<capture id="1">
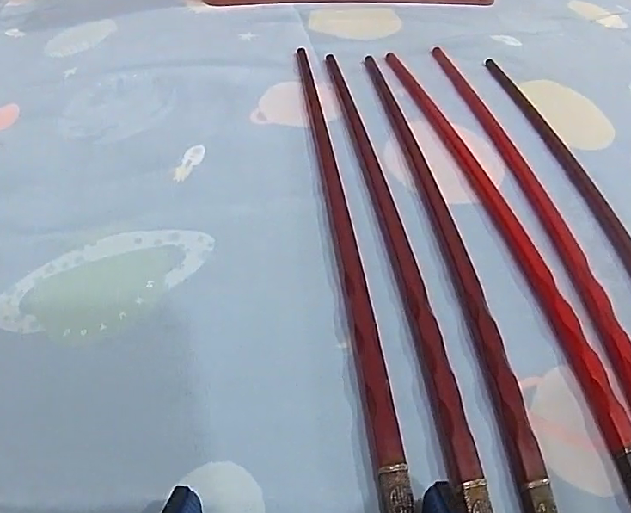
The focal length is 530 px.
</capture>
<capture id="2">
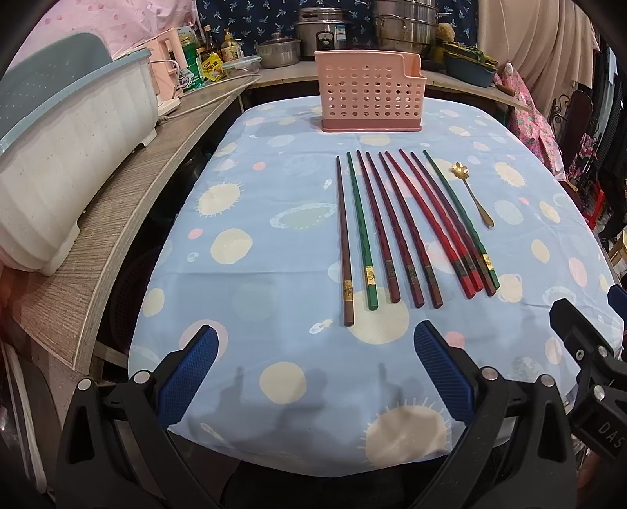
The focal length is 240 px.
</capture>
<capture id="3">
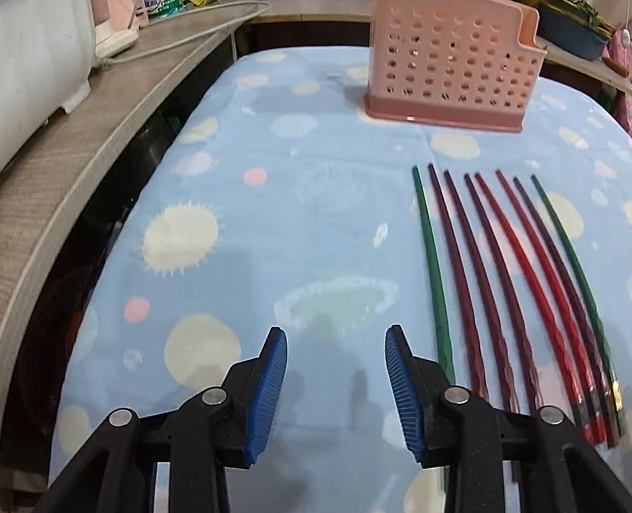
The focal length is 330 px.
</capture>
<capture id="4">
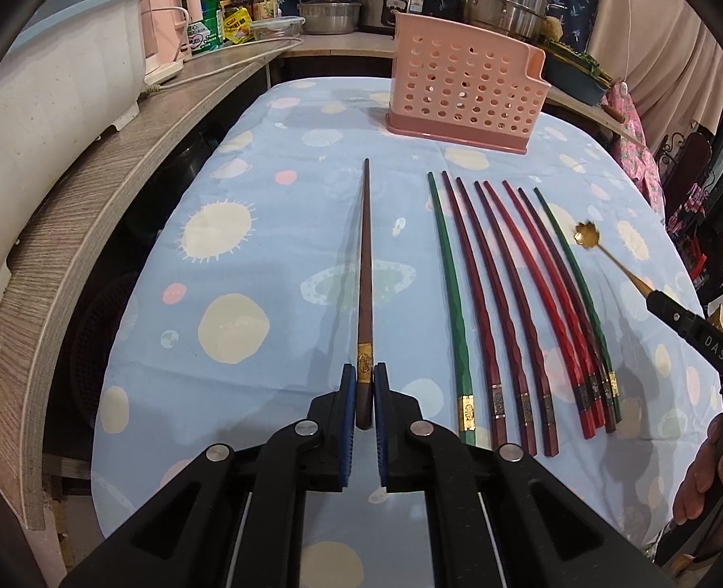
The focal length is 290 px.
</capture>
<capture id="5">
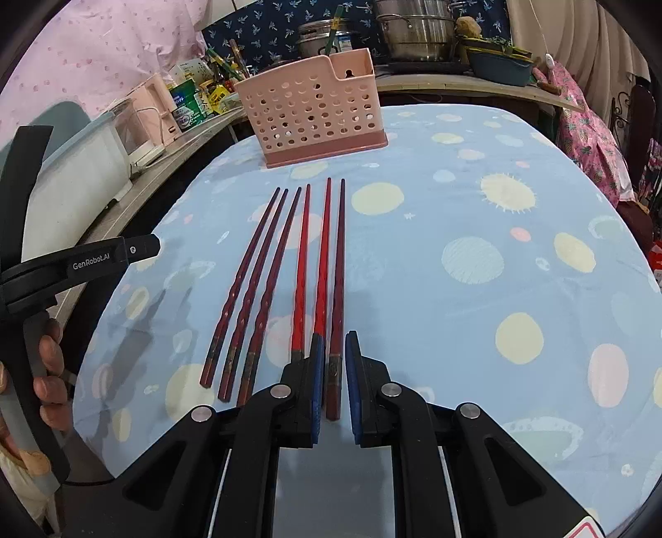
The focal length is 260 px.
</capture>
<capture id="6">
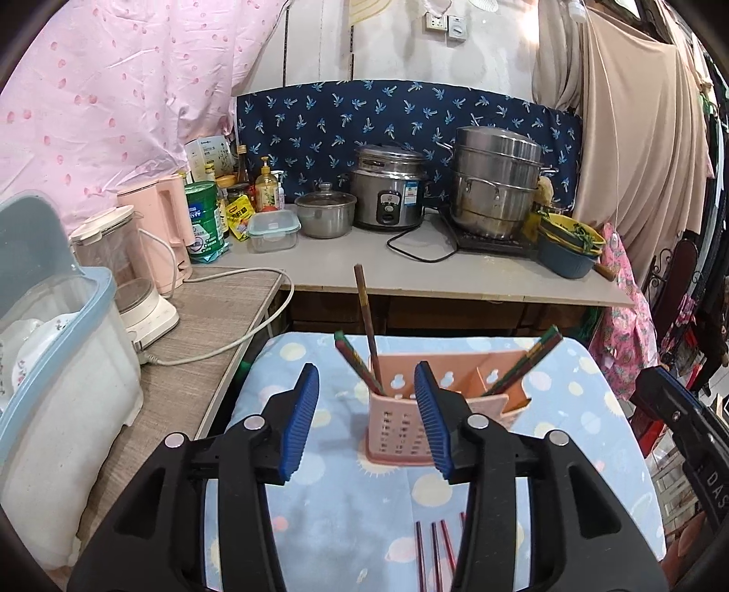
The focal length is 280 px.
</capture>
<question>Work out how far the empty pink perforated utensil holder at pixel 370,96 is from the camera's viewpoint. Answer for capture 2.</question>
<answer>In camera coordinates, the empty pink perforated utensil holder at pixel 370,96 has a depth of 0.326 m.</answer>
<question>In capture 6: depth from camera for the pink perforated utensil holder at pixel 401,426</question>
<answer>The distance between the lens and the pink perforated utensil holder at pixel 401,426 is 0.265 m.</answer>
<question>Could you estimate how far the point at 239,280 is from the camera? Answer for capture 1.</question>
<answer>Relative to the camera, the point at 239,280 sits at a depth of 0.160 m.</answer>
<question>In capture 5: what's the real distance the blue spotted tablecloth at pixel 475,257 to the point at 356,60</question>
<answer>The Euclidean distance from the blue spotted tablecloth at pixel 475,257 to the point at 356,60 measures 0.316 m.</answer>
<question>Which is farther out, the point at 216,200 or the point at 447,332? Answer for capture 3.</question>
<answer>Between the point at 216,200 and the point at 447,332, the one lying at greater depth is the point at 216,200.</answer>
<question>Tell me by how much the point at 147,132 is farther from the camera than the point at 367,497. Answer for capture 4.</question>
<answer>Depth-wise, the point at 147,132 exceeds the point at 367,497 by 0.071 m.</answer>
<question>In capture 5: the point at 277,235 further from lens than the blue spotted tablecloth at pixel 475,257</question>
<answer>Yes.</answer>
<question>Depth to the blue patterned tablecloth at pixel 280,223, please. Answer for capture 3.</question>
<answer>The range from the camera to the blue patterned tablecloth at pixel 280,223 is 0.230 m.</answer>
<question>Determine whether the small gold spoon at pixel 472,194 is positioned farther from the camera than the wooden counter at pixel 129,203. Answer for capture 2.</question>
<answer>Yes.</answer>
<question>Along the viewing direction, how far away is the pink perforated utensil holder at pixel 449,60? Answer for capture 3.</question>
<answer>The camera is separated from the pink perforated utensil holder at pixel 449,60 by 0.249 m.</answer>
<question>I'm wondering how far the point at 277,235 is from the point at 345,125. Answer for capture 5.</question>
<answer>Between the point at 345,125 and the point at 277,235, the distance is 0.186 m.</answer>
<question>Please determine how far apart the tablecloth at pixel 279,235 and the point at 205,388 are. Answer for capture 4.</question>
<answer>In the real scene, the tablecloth at pixel 279,235 and the point at 205,388 are separated by 0.119 m, point to point.</answer>
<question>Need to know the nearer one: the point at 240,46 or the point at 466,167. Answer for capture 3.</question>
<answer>In the comparison between the point at 240,46 and the point at 466,167, the closer to the camera is the point at 466,167.</answer>
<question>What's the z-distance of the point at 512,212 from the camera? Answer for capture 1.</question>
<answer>Relative to the camera, the point at 512,212 sits at a depth of 0.178 m.</answer>
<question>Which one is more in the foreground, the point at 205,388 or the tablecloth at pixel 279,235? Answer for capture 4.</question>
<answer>For the point at 205,388 versus the tablecloth at pixel 279,235, closer to the camera is the point at 205,388.</answer>
